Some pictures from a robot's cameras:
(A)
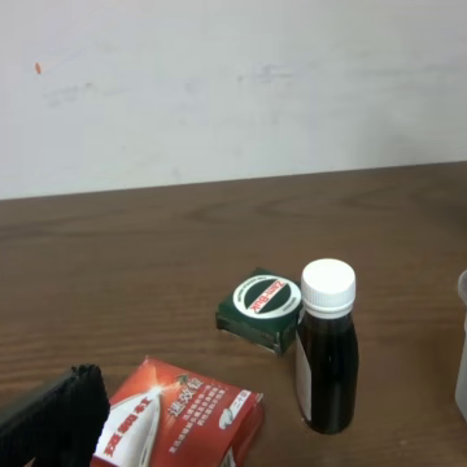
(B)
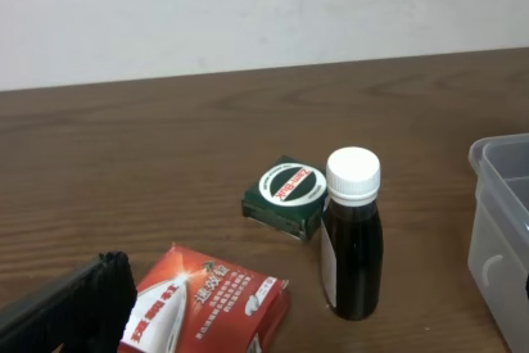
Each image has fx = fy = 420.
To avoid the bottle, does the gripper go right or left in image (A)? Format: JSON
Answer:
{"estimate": "left"}
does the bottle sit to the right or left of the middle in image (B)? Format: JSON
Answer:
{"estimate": "right"}
